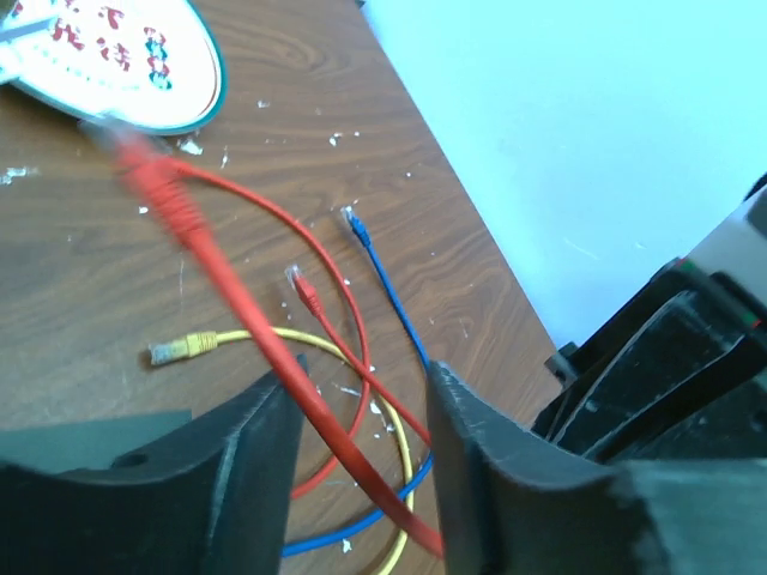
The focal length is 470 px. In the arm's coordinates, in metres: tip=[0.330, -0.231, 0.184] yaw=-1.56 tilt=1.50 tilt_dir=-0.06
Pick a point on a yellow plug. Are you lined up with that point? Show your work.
Yellow plug: at (200, 342)
Where the gripper would land if lowered vertically: (151, 475)
Gap right in the picture ≈ 0.004 m
Gap up in the picture ≈ 0.080 m
Picture right, in the arm's axes = (cos(yaw), sin(yaw)) = (cos(-1.56), sin(-1.56)) = (0.011, -1.000)
Picture up, in the arm's axes = (-sin(yaw), cos(yaw)) = (1.000, 0.011)
Move = gap right × picture right + gap up × picture up = 0.004 × (0.011, -1.000) + 0.080 × (1.000, 0.011) = (0.080, -0.003) m
Goal = tip + move = (0.330, -0.231) + (0.080, -0.003) = (0.410, -0.234) m
Length of the move = √(0.080² + (-0.003)²) = 0.080 m
Lined up (within 0.02 m)? 0.080 ≥ 0.02, so no
